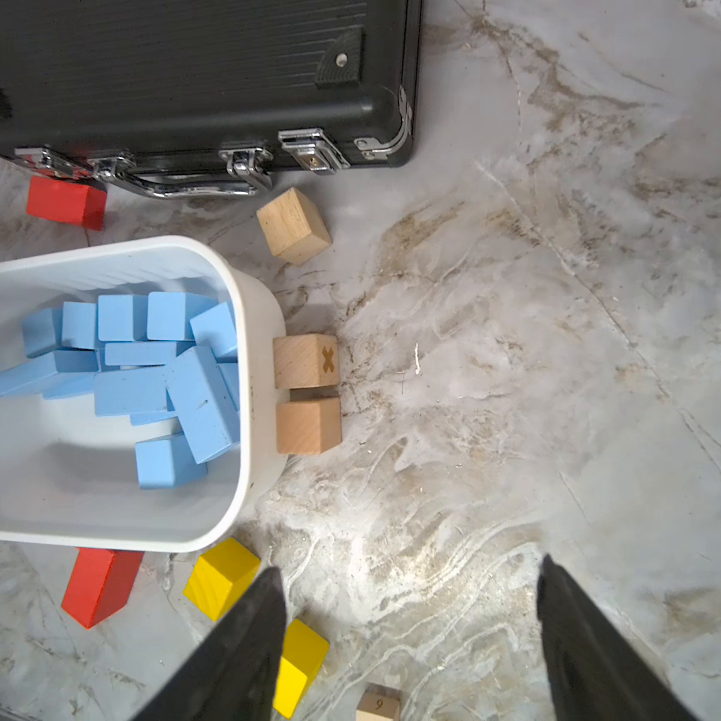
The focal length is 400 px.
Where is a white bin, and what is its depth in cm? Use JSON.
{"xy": [35, 464], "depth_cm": 30.8}
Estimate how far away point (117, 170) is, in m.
0.266
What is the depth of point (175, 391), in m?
0.252
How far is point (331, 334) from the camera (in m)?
0.271
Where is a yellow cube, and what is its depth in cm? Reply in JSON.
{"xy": [228, 564], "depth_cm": 26.6}
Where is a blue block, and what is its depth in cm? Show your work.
Location: (200, 394)
Edges: (183, 353), (222, 453)
Apparent size = √((222 − 183)² + (453 − 353)²) = 107 px
Physical size ≈ 6.2 cm
Depth = focal length × physical size / apparent size = 400 × 6.2 / 107 = 23.2 cm
